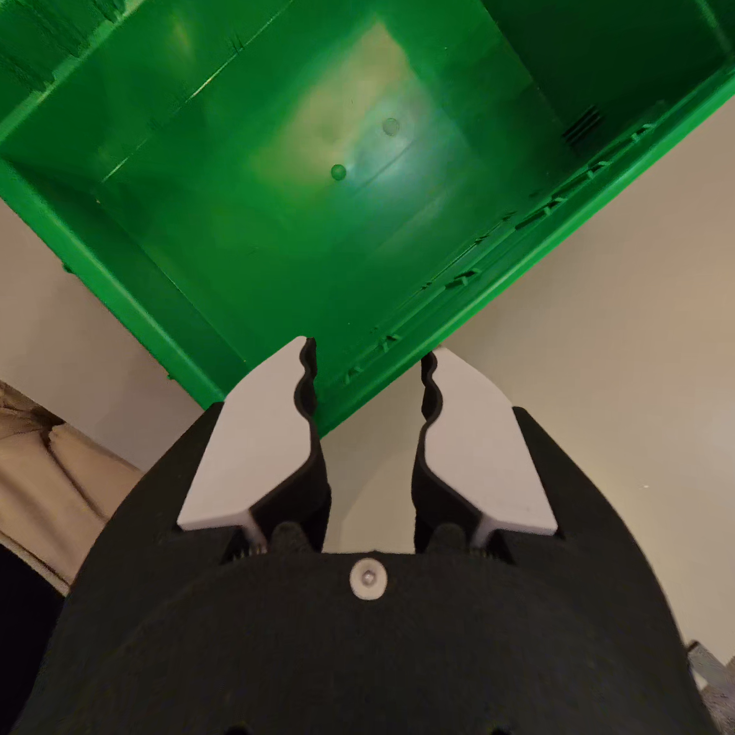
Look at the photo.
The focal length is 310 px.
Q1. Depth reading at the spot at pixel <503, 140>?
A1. I'd estimate 20 cm.

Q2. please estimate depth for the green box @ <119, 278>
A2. Depth: 16 cm.

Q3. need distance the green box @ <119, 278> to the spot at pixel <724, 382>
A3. 40 cm or so.

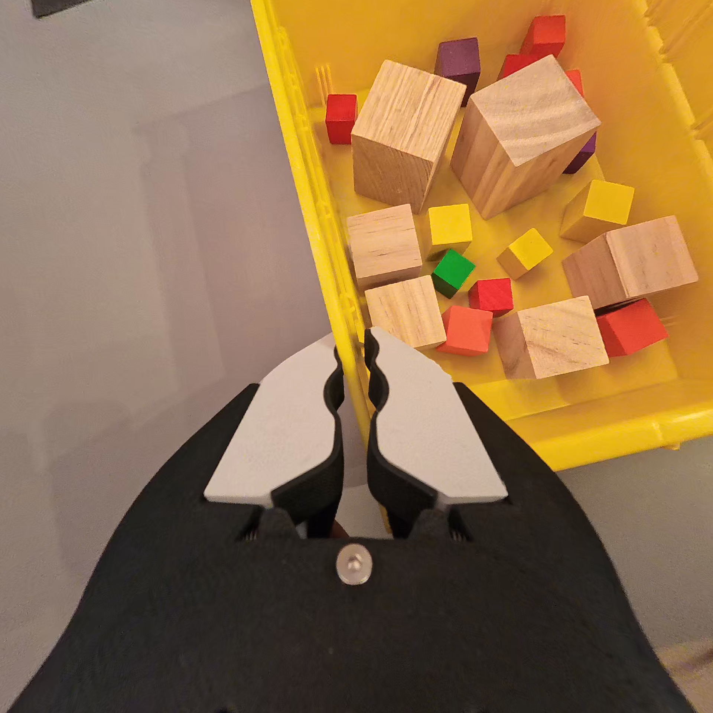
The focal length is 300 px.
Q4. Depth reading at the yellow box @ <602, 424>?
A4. I'd estimate 15 cm.

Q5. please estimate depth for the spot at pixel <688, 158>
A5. Depth: 16 cm.

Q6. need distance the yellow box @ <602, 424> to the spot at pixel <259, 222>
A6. 25 cm or so.

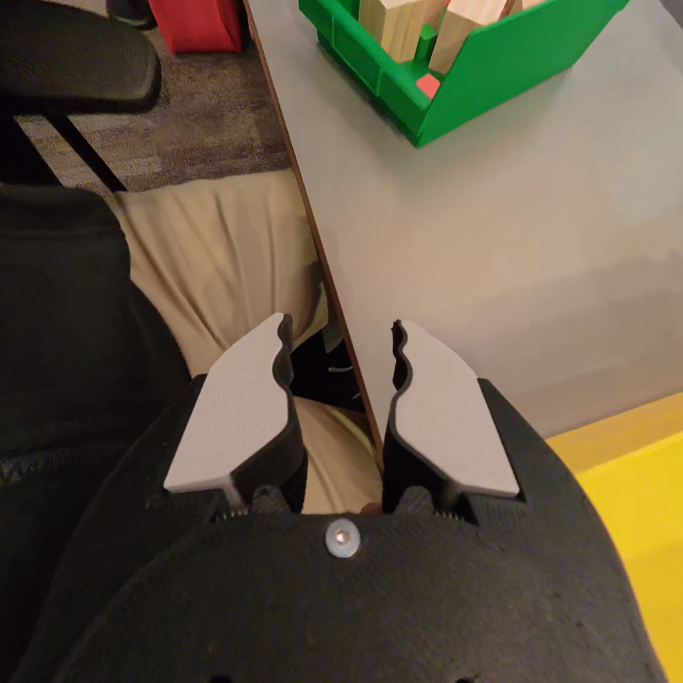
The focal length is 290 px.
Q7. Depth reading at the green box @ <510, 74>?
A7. I'd estimate 28 cm.

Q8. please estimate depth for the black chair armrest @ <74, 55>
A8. Depth: 20 cm.

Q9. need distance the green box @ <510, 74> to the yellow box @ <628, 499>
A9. 40 cm or so.

